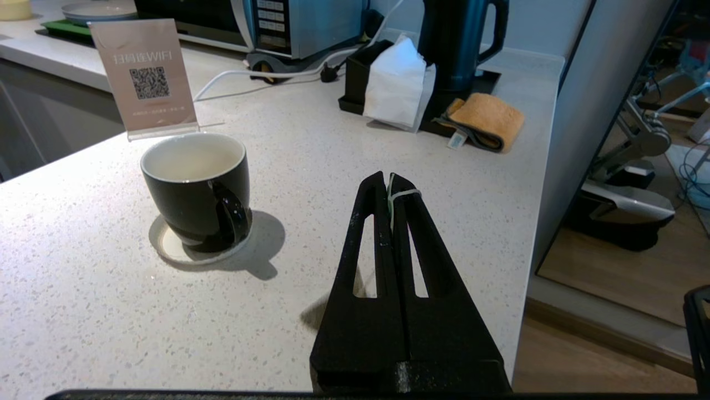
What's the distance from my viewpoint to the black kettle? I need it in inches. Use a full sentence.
From where the picture was taken, the black kettle is about 26 inches away.
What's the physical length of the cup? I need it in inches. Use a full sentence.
The overall length of the cup works out to 5 inches.
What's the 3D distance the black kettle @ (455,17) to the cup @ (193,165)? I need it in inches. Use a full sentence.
The distance from the black kettle @ (455,17) to the cup @ (193,165) is 22 inches.
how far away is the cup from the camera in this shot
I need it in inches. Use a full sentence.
The cup sits 14 inches from the camera.
